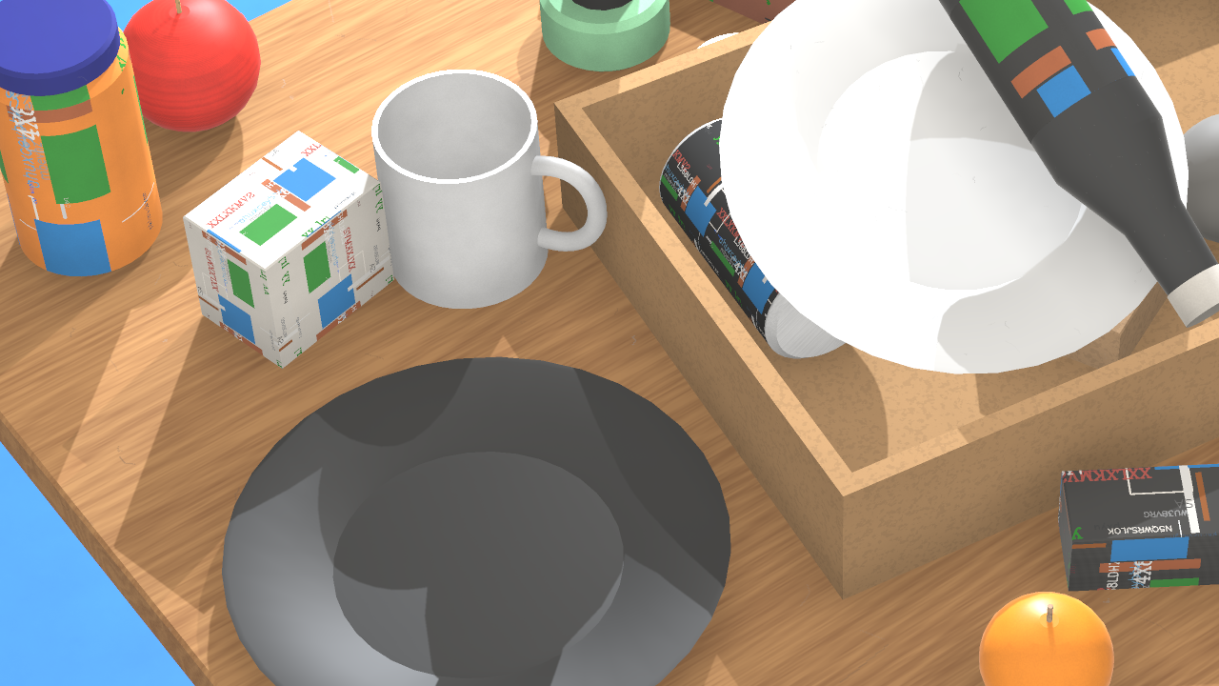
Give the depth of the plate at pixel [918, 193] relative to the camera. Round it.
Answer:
164 cm
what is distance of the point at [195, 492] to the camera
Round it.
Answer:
164 cm
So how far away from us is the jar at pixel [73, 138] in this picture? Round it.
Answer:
166 cm
